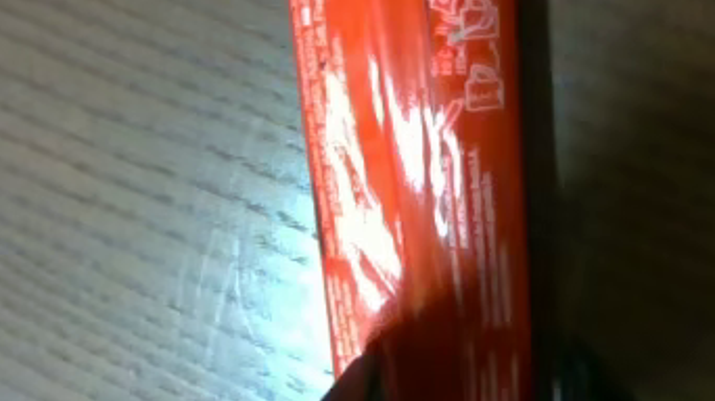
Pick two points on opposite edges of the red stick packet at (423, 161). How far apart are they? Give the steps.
Real size: about 2.7 cm
Edges: (312, 165), (519, 158)
Size in the image = sqrt((519 - 312)^2 + (165 - 158)^2) = 207 px
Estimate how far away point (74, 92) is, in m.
0.11
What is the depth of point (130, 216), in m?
0.11
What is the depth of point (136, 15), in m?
0.10
